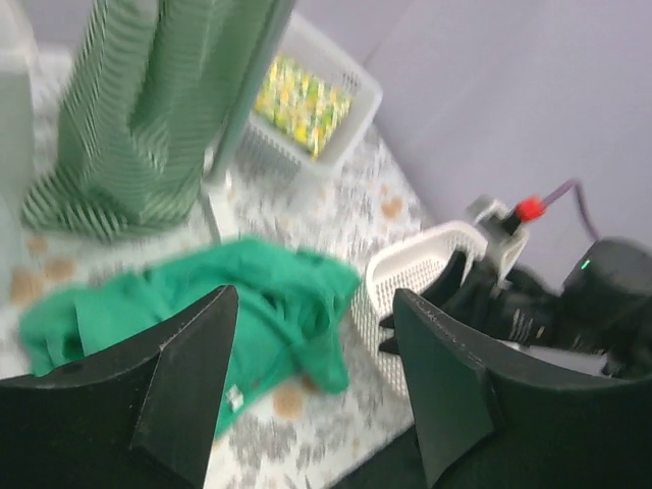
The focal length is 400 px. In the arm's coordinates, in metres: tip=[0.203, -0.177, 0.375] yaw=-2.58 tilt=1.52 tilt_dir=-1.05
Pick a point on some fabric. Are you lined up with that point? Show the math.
Fabric: at (161, 65)
Where the gripper would land if lowered vertically: (128, 444)
Offset right in the image ~ -0.085 m (measured in the arm's xy plane; from this camera angle, the point appears right of the landing spot)
Offset up in the image ~ 0.221 m
Image right, in the arm's axes = (cos(yaw), sin(yaw)) = (cos(-2.58), sin(-2.58)) = (-0.846, -0.533)
Image up, in the arm's axes = (-sin(yaw), cos(yaw)) = (0.533, -0.846)
Move = offset right * image right + offset up * image up = -0.085 * (-0.846, -0.533) + 0.221 * (0.533, -0.846) = (0.190, -0.142) m
Target = tip + move = (0.203, -0.177) + (0.190, -0.142) = (0.393, -0.319) m
Distance to move = sqrt(0.190**2 + (-0.142)**2) = 0.237 m
Lined up (within 0.02 m)? 0.237 >= 0.02, so no
